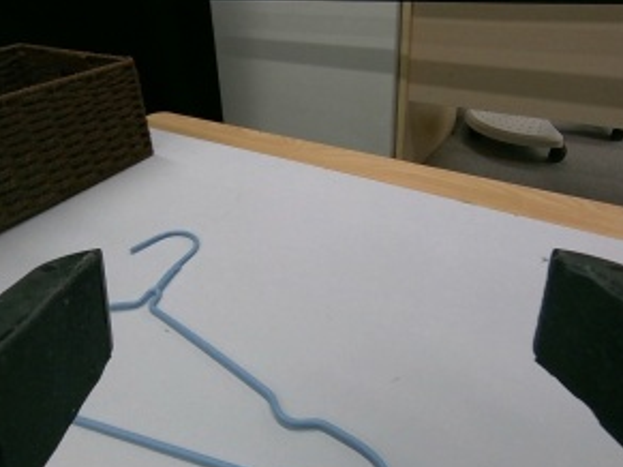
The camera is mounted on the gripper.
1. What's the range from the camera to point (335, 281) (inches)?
14.3 in
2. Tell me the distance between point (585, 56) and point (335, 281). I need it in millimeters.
1179 mm
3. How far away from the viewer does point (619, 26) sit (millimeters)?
1146 mm
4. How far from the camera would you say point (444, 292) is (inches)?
13.8 in
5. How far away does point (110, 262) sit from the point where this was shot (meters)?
0.398 m
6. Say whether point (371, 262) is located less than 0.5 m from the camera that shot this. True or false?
true
